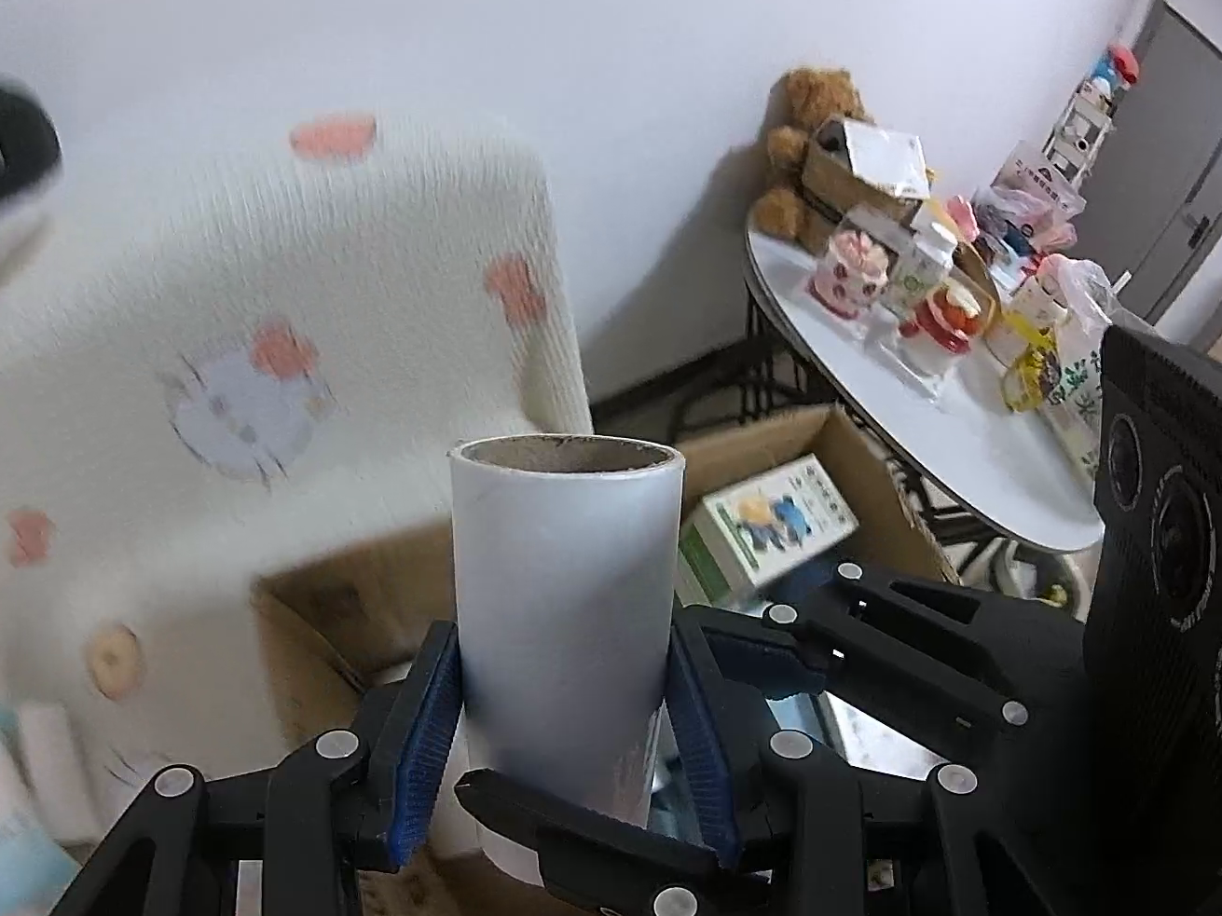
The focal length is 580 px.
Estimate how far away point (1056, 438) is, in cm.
50.6
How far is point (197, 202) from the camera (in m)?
0.205
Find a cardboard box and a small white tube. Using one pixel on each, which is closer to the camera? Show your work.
Cardboard box: at (337, 620), depth: about 20.0 cm
Small white tube: at (565, 527), depth: about 9.6 cm
Depths: 9.6 < 20.0
Answer: small white tube
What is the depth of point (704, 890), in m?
0.069
